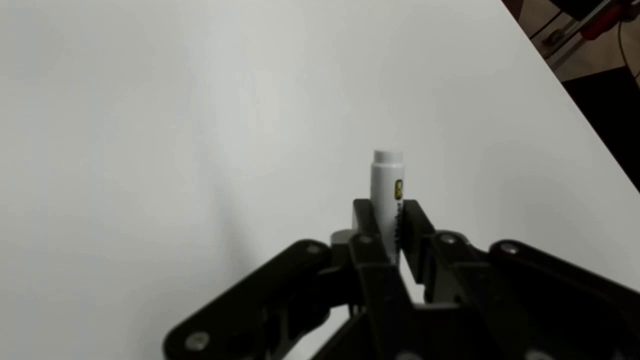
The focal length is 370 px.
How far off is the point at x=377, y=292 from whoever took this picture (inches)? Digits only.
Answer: 3.7
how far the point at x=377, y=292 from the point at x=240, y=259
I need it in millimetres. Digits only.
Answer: 223
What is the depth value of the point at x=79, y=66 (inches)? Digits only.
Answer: 12.7
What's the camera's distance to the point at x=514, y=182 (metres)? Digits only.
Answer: 0.398
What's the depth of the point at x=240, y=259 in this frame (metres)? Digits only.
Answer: 0.298
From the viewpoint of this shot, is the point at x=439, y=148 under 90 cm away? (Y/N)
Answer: Y
